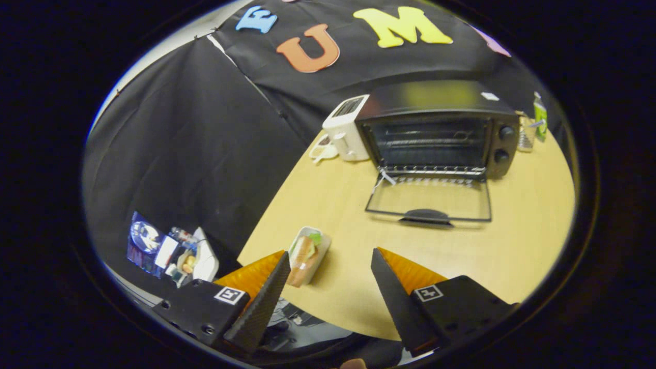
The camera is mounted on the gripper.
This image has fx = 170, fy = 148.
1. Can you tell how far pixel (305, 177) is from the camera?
26.0 in
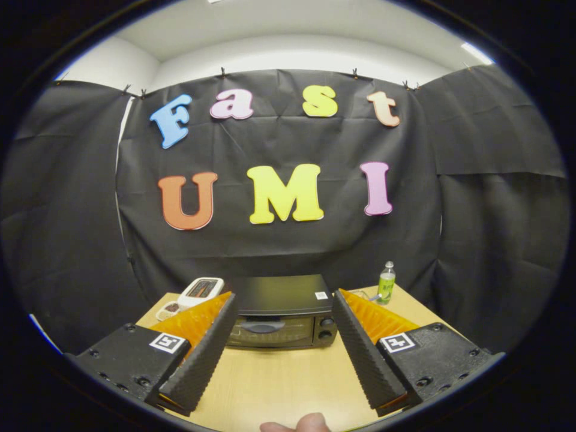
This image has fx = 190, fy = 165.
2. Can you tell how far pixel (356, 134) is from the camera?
34.2 in
